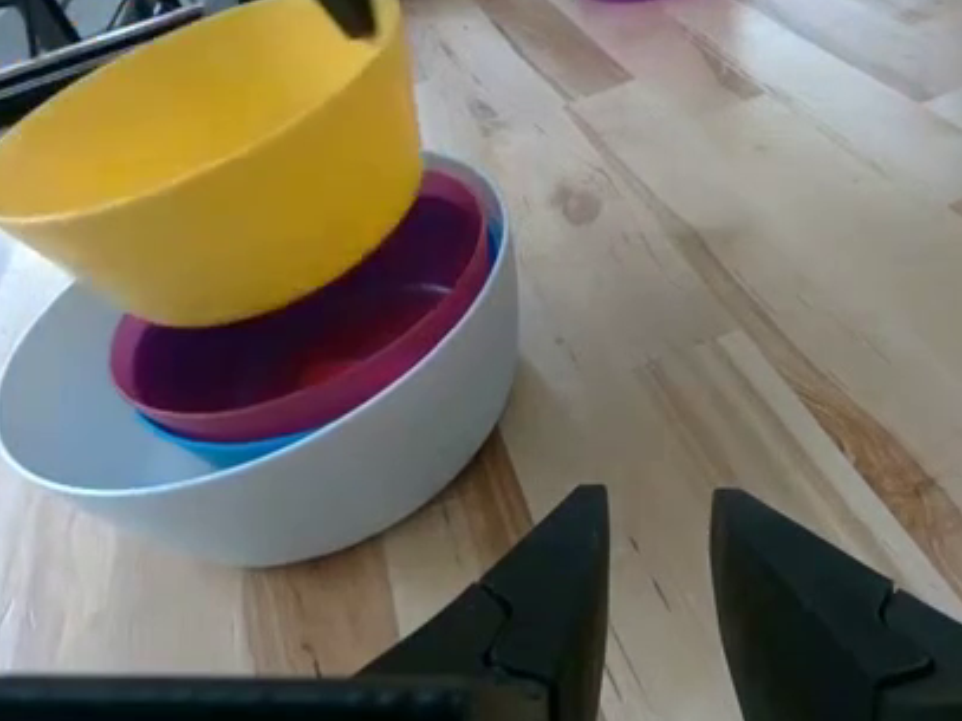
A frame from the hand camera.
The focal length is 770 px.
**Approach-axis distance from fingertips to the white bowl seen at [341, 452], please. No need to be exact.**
Estimated 0.07 m.

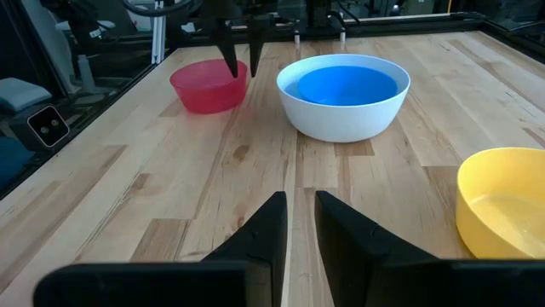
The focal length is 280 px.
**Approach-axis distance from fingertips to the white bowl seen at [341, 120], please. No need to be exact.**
Estimated 0.20 m.

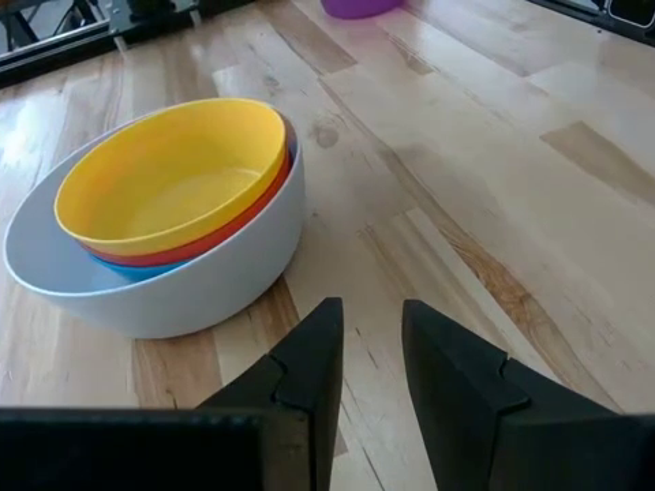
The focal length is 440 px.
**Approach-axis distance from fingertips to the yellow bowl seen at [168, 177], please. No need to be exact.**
Estimated 0.19 m.

